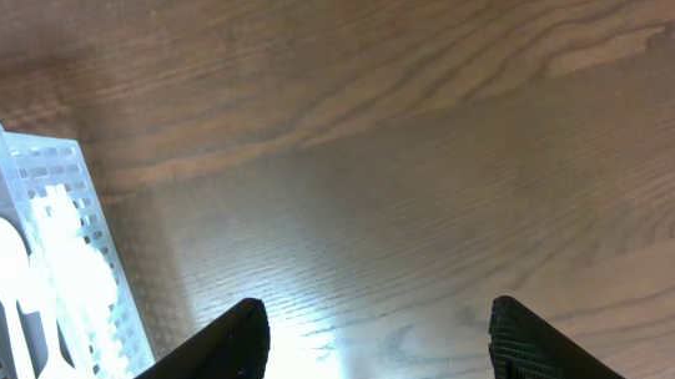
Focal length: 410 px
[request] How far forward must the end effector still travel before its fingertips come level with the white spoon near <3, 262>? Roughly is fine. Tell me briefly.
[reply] Roughly 0.19 m.
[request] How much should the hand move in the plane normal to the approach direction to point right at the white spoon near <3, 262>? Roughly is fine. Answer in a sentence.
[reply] Move the gripper 0.29 m left and 0.12 m down.
